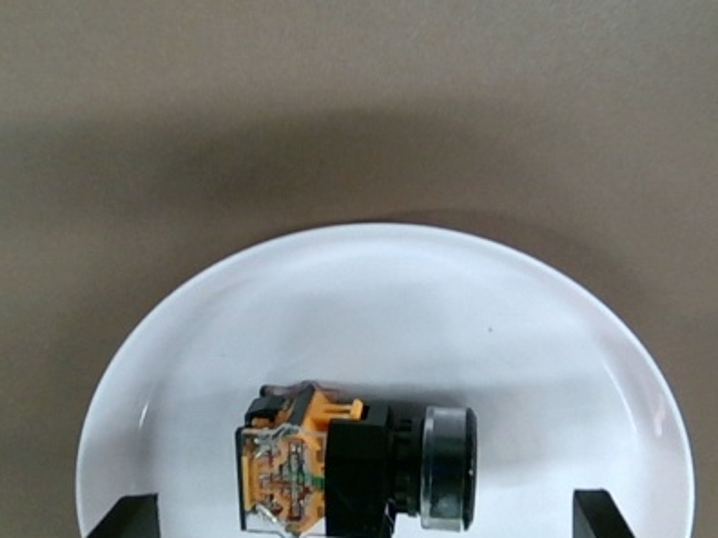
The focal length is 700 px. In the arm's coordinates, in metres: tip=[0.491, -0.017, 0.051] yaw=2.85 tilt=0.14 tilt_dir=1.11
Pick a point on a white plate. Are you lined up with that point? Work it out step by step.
White plate: at (381, 310)
Going straight down, the gripper lands at: (374, 436)
Offset right in the image ~ 0.001 m
Offset up in the image ~ 0.028 m
Image right, in the arm's axes = (cos(yaw), sin(yaw)) = (cos(2.85), sin(2.85)) = (-0.958, 0.287)
Image up, in the arm's axes = (-sin(yaw), cos(yaw)) = (-0.287, -0.958)
Move = offset right * image right + offset up * image up = 0.001 * (-0.958, 0.287) + 0.028 * (-0.287, -0.958) = (-0.009, -0.027) m
Goal = tip + move = (0.491, -0.017) + (-0.009, -0.027) = (0.482, -0.044) m
Distance to move = sqrt((-0.009)**2 + (-0.027)**2) = 0.028 m
Lined up (within 0.02 m)? 0.028 >= 0.02, so no
